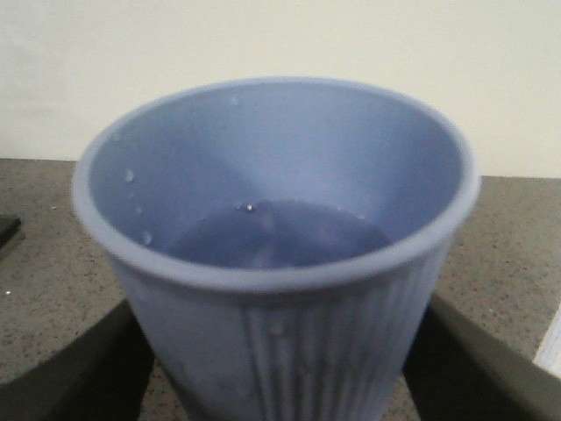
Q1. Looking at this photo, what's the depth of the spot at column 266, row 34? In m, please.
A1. 0.337 meters

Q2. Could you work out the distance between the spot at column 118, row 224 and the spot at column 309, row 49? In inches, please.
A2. 11.0 inches

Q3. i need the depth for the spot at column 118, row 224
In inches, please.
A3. 3.8 inches

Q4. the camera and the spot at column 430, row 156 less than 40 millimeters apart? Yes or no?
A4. no

